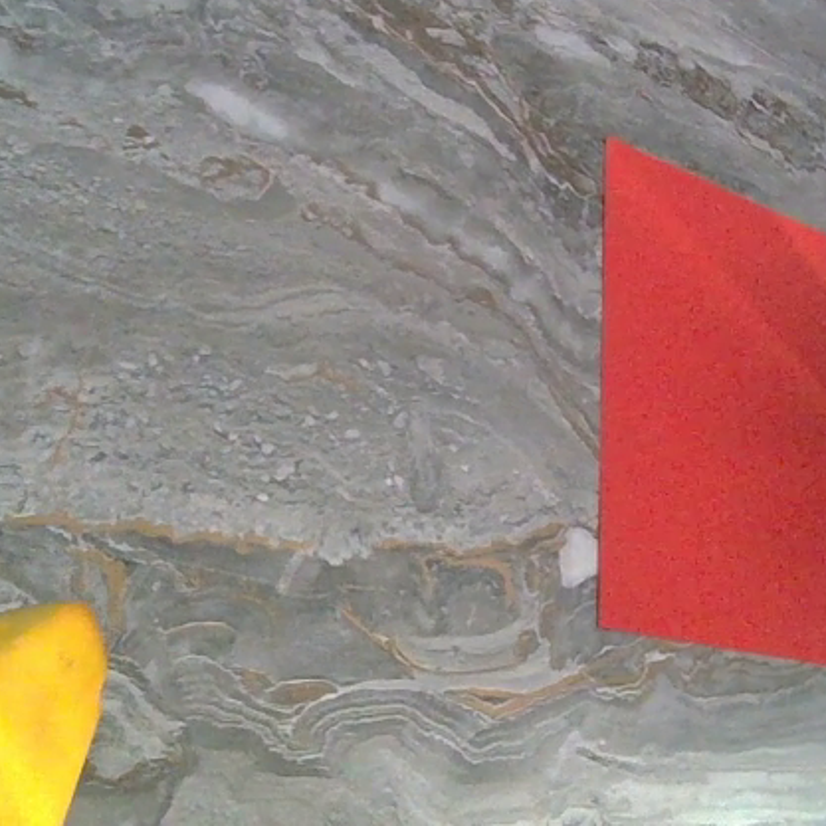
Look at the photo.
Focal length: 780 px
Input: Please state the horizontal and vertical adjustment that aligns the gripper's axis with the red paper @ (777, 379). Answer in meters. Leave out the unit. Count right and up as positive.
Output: 0.118, -0.074
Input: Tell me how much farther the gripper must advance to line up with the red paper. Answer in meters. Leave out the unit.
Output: 0.212
